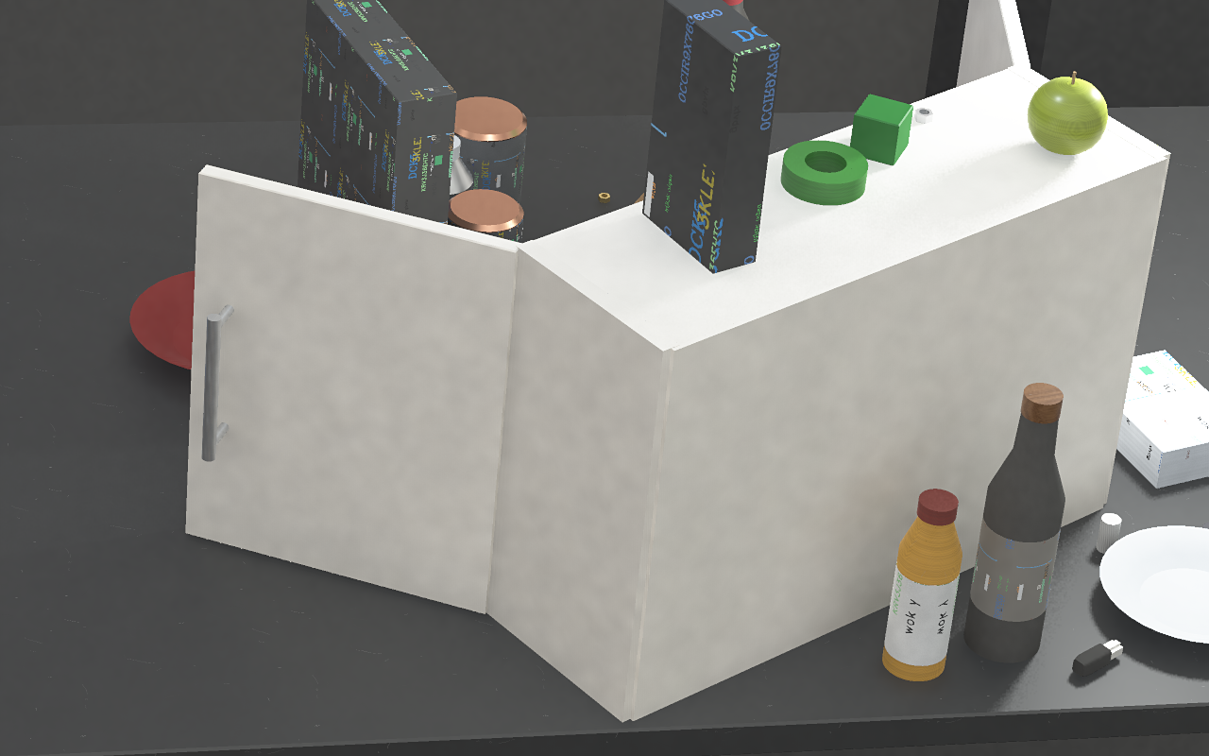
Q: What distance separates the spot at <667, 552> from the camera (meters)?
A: Roughly 3.09 metres from the viewpoint.
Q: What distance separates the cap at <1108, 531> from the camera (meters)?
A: Roughly 3.38 metres from the viewpoint.
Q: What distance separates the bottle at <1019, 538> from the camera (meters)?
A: Roughly 3.20 metres from the viewpoint.
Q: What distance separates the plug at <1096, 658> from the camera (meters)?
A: Roughly 3.25 metres from the viewpoint.
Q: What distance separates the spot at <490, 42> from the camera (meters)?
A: Roughly 5.32 metres from the viewpoint.
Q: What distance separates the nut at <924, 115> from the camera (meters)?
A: Roughly 3.28 metres from the viewpoint.
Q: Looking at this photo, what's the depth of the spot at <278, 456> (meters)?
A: The camera is 3.24 metres from the spot at <278, 456>.
